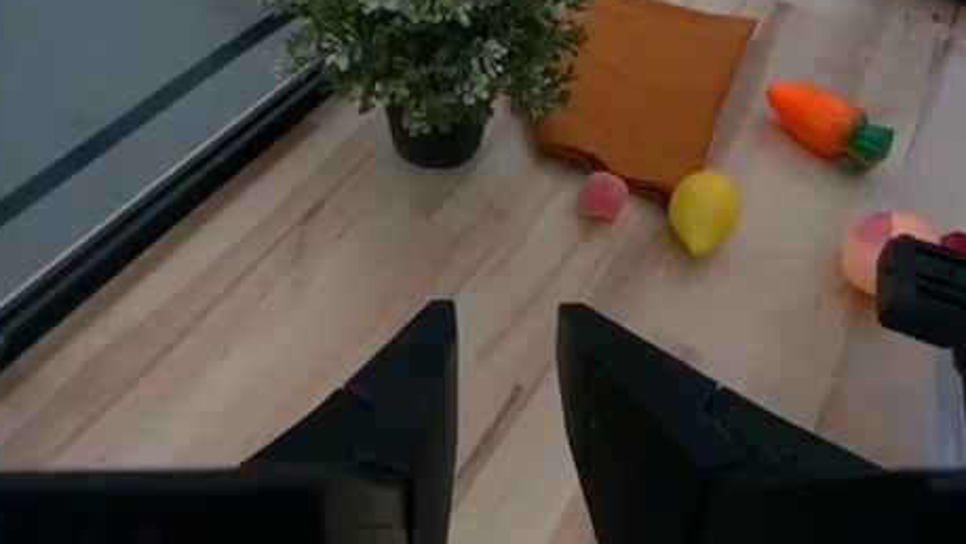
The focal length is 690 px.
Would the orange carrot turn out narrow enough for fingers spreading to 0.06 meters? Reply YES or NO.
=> YES.
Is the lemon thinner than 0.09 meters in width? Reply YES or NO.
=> YES.
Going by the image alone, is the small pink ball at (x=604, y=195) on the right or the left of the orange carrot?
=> Left.
